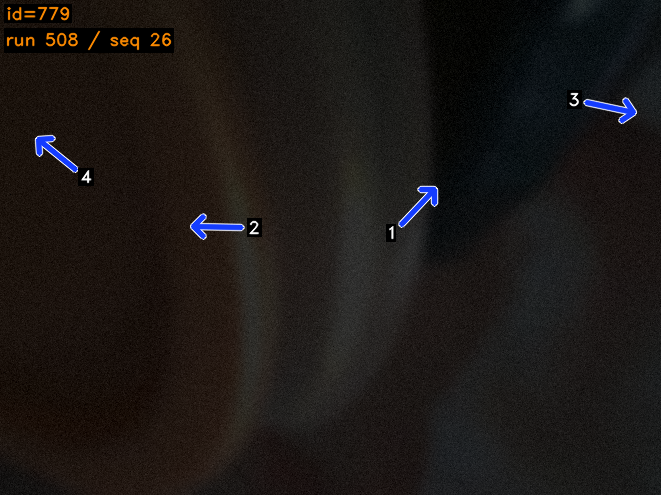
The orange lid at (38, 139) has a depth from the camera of ninety-three millimetres.
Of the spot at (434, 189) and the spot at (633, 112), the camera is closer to the spot at (434, 189).
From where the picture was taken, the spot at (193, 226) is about sixty-five millimetres away.
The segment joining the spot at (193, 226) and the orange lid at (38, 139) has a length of thirty-eight millimetres.
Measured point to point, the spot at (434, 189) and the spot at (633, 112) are forty-six millimetres apart.
